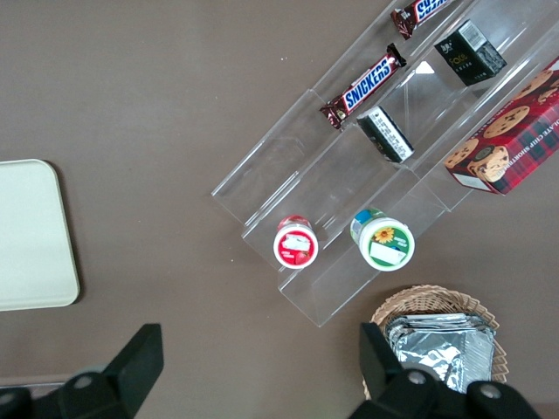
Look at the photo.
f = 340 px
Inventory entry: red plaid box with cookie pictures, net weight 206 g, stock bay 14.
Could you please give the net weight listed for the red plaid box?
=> 206 g
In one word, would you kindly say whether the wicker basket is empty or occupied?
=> Occupied
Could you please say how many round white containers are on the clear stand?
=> Two
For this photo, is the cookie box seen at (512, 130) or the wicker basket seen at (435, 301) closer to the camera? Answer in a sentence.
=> Looking at the cookie box seen at (512, 130) and the wicker basket seen at (435, 301), the camera sits closer to the cookie box.
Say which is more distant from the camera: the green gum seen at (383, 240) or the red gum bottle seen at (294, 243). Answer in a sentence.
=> Comparing the green gum seen at (383, 240) with the red gum bottle seen at (294, 243), the object at greater depth is the red gum bottle.
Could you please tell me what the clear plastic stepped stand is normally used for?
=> Displaying items
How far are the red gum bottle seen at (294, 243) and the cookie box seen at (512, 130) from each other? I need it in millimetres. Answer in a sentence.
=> The vector from the red gum bottle seen at (294, 243) to the cookie box seen at (512, 130) has a length of 260 millimetres.
